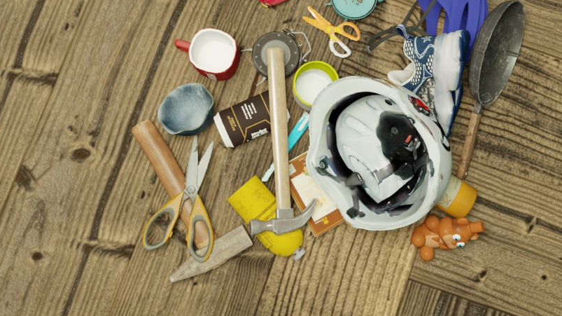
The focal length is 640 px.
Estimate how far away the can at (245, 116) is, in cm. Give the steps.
Edge pixels: (218, 132), (269, 110)
True size ≈ 10.3 cm
Size in pixels = √((269 − 218)² + (132 − 110)²) = 56 px
Distance from the camera = focal length × true size / size in pixels = 640 × 10.3 / 56 = 117.7 cm
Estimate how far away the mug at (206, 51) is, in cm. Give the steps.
Edge pixels: (196, 33), (233, 75)
True size ≈ 10.4 cm
Size in pixels = √((233 − 196)² + (75 − 33)²) = 56 px
Distance from the camera = focal length × true size / size in pixels = 640 × 10.4 / 56 = 118.9 cm
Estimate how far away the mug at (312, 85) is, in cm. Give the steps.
Edge pixels: (330, 64), (296, 102)
True size ≈ 9.3 cm
Size in pixels = √((330 − 296)² + (102 − 64)²) = 51 px
Distance from the camera = focal length × true size / size in pixels = 640 × 9.3 / 51 = 116.7 cm
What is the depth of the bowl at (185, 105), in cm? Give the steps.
Edge pixels: (157, 111), (213, 111)
True size ≈ 10.3 cm
Size in pixels = 213 − 157 = 56 px
Distance from the camera = focal length × true size / size in pixels = 640 × 10.3 / 56 = 117.7 cm
